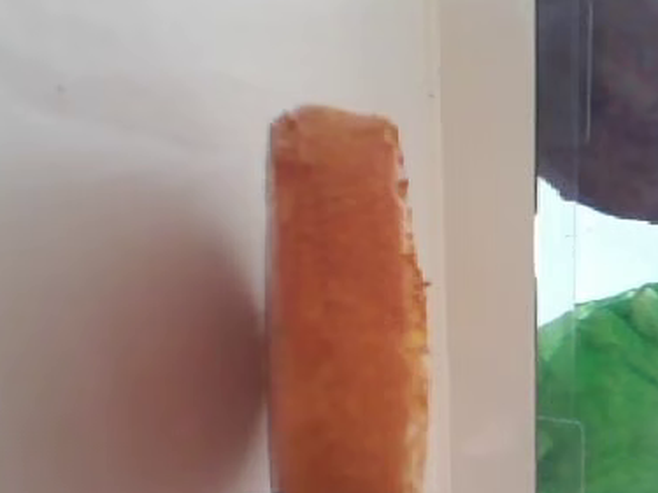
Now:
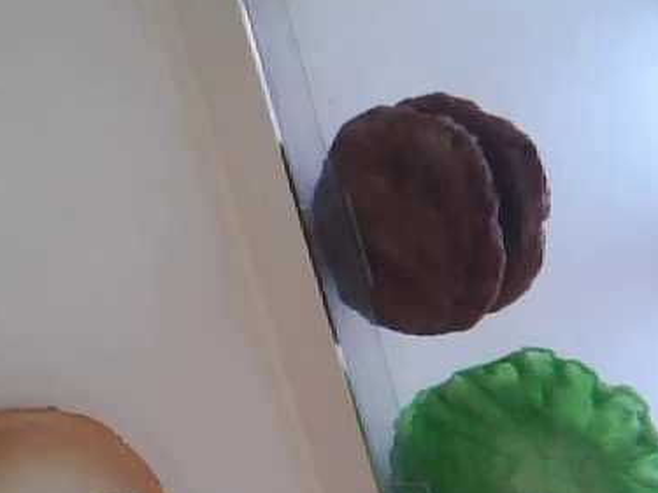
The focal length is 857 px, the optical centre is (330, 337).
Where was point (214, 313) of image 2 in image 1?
[395, 124]
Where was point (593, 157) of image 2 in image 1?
out of view
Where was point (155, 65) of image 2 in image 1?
out of view
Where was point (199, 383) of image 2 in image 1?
hidden
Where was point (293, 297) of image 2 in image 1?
[492, 131]
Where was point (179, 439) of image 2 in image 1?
hidden
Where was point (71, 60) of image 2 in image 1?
out of view
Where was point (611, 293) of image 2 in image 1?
out of view
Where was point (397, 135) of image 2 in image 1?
out of view
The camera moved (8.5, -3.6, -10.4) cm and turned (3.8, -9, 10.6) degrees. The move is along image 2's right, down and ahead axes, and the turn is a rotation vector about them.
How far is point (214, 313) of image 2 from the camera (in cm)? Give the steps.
Match in image 1: (395, 124)
Lens distortion: small
With the camera's turn undone = (395, 124) rotated by (-3.8, 9, -10.6) degrees = (495, 159)
Shift in x = 495 − 214 = 281 px
Pixels from centre = 495 − 330 = 165 px
Depth = (focal length × move right − pixels from centre × move ahead) ÷ shift = (857 × 8.5 − 165 × (-10.4)) ÷ 281 = (7284.5 − (-1716)) ÷ 281 = 9000.5 ÷ 281 = 32.0 cm
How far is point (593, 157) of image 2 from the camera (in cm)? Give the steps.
Match in image 1: out of view, so can't triangulate
Depth by eye ≈ 55.7 cm
